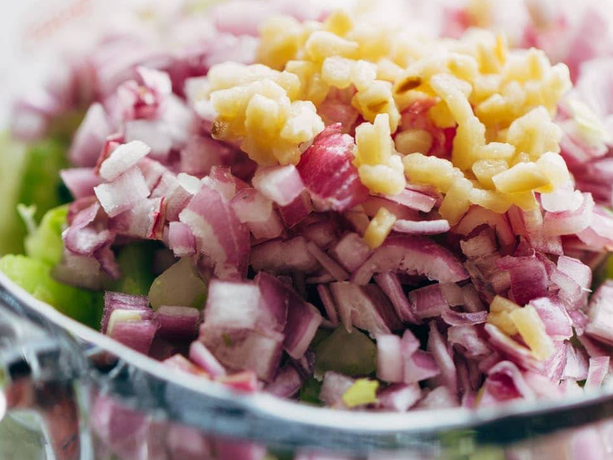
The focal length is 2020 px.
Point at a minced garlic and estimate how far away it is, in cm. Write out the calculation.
Pixel: (390, 89)
Endpoints: (208, 73), (558, 137)
Apparent size = sqrt((558 - 208)^2 + (137 - 73)^2) = 356 px
Real size: about 5.8 cm
Depth = focal length * real size / apparent size = 2020 * 5.8 / 356 = 32.9 cm
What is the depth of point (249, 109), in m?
0.320
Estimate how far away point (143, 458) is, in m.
0.294
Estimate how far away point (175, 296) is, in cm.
32.6
